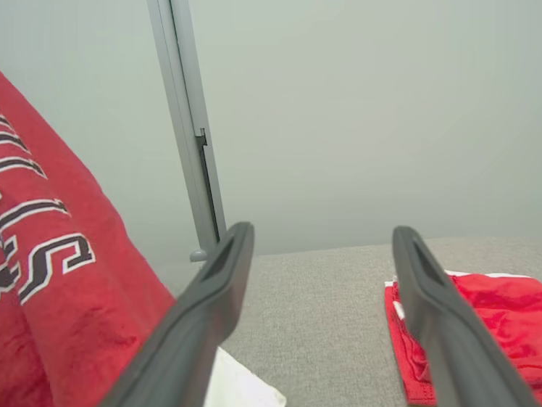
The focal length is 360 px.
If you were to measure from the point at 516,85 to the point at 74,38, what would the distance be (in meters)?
0.809

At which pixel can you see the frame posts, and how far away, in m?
(188, 102), 0.708 m

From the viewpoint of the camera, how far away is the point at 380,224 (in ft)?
2.438

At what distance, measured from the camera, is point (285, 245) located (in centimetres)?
78.6

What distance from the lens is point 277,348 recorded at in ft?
1.011

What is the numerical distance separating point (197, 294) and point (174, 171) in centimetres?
69.3

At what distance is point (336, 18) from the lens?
0.618 m

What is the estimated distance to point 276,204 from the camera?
0.754 meters

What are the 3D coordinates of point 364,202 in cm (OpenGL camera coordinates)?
(19.6, 0.4, -72.9)

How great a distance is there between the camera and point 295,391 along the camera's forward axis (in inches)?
10.37

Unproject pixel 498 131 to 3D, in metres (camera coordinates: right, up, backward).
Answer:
(0.447, 0.144, -0.644)

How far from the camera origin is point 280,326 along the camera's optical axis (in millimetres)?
333

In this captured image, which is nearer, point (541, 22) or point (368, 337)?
point (368, 337)

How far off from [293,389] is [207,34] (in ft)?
1.968

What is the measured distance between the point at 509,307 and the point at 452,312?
11.16 inches

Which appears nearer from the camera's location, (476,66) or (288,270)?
(288,270)

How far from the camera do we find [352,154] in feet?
2.289

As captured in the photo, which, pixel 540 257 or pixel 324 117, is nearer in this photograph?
pixel 540 257
